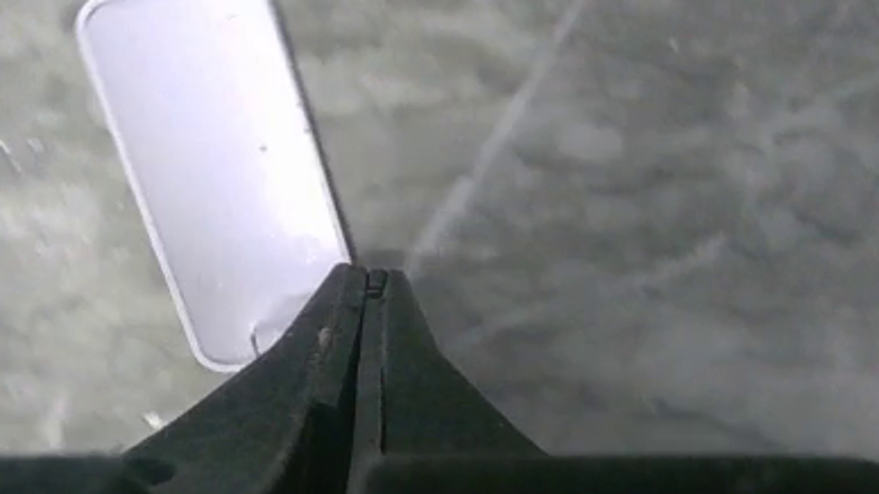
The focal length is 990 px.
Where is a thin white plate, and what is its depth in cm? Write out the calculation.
Pixel: (182, 39)
Endpoints: (133, 187), (309, 123)
Apparent size = sqrt((309 - 133)^2 + (187 - 123)^2) = 187 px
Physical size ≈ 2.9 cm
Depth = focal length * physical size / apparent size = 990 * 2.9 / 187 = 15.4 cm
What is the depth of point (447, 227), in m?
0.153
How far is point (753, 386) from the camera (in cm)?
15.8
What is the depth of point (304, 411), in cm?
8.8
